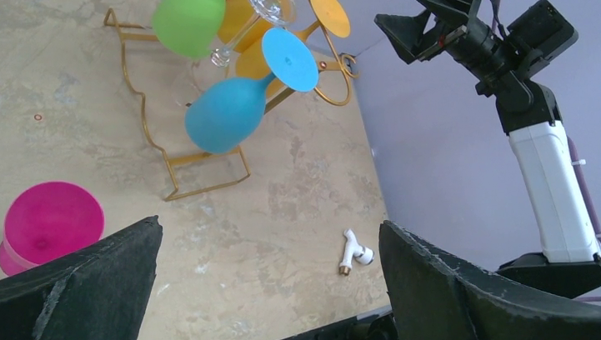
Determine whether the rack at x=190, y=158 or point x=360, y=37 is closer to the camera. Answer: the rack at x=190, y=158
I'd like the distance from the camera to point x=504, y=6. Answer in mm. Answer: 843 mm
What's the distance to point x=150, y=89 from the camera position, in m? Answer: 0.635 m
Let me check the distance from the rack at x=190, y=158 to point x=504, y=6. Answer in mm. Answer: 798 mm
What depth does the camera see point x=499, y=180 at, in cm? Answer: 82.5 cm
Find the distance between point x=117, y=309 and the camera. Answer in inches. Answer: 4.2 in
